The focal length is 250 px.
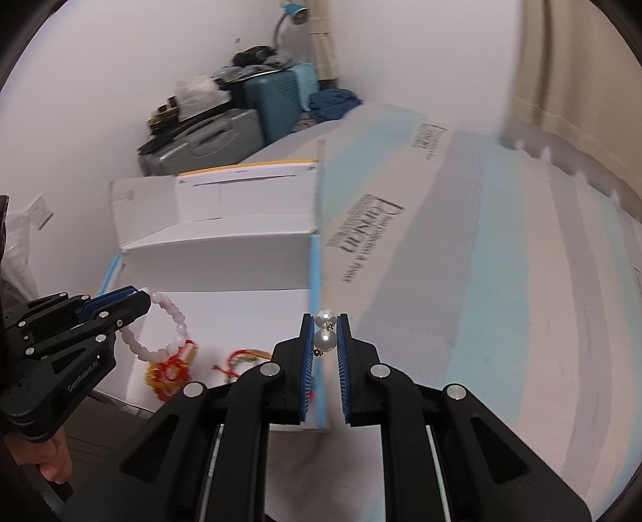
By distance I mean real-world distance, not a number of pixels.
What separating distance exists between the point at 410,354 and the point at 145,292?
0.324 meters

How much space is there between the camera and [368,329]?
0.349 meters

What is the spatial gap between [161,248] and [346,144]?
685 millimetres

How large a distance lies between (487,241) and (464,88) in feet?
2.557

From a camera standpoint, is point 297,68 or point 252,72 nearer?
point 252,72

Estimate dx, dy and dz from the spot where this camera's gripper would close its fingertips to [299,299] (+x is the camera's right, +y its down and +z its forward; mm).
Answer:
(-45, 24, 258)

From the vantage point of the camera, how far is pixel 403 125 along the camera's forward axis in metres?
0.857

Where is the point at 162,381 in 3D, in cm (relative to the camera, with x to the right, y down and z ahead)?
(-24.7, 17.9, 27.8)

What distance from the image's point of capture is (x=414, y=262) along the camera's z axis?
43.3 cm

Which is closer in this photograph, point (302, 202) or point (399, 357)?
point (399, 357)

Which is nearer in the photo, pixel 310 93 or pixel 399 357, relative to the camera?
pixel 399 357

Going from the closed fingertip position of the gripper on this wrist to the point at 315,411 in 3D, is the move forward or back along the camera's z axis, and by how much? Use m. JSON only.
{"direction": "forward", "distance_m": 0.053}

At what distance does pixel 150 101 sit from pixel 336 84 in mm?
891

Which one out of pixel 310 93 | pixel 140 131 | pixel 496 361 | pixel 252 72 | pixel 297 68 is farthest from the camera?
pixel 310 93

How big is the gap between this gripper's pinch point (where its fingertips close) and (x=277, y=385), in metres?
0.062

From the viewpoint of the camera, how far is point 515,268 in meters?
0.411

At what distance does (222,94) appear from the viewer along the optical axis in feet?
2.230

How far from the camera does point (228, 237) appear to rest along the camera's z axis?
0.315 metres

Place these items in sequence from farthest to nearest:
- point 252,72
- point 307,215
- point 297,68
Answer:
point 297,68
point 252,72
point 307,215

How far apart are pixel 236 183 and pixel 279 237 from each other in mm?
274

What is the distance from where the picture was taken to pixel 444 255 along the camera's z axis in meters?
0.442

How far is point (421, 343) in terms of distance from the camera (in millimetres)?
329

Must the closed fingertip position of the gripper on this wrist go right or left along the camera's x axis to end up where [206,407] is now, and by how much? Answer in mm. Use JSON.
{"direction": "left", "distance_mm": 36}

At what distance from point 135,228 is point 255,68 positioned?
836mm

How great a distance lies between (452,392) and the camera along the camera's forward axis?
0.058m

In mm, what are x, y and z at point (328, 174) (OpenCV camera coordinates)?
(1, -241, 657)

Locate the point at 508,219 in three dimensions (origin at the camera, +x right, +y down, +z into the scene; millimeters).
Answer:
(472, -109, 512)
